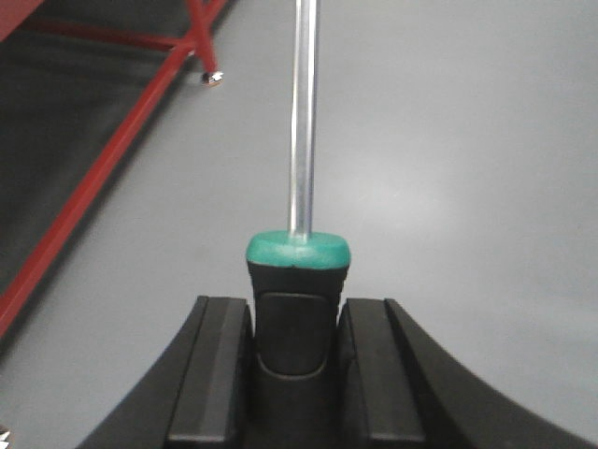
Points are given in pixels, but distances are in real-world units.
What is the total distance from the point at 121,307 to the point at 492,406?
4.415ft

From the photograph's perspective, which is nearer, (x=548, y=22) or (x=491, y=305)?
(x=491, y=305)

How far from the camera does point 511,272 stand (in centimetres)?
130.2

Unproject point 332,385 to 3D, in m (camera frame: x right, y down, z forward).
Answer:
(0.008, 0.042, 0.111)

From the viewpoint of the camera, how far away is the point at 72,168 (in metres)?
1.634

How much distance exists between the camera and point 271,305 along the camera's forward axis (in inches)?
4.32

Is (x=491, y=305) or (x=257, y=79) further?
(x=257, y=79)

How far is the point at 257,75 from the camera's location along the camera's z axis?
71.44 inches

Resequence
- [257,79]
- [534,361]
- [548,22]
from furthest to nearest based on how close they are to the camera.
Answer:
1. [548,22]
2. [257,79]
3. [534,361]

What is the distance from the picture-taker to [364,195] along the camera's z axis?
1.469 meters

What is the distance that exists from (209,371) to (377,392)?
0.112ft

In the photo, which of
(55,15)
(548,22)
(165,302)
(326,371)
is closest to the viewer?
(326,371)

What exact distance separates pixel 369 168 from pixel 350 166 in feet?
0.203

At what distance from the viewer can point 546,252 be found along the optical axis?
133.6 cm

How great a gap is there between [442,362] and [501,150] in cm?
161.2

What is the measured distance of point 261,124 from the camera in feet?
5.465

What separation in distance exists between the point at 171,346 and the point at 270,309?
0.077ft

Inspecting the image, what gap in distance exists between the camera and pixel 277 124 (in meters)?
1.663

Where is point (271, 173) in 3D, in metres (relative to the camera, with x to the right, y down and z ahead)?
(-0.091, -0.118, 1.537)

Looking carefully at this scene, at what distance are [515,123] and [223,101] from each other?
104.5 cm

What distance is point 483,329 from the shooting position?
3.976ft

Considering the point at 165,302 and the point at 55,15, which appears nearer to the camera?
the point at 165,302

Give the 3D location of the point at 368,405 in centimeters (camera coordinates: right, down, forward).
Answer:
(1.4, 3.8, 9.1)
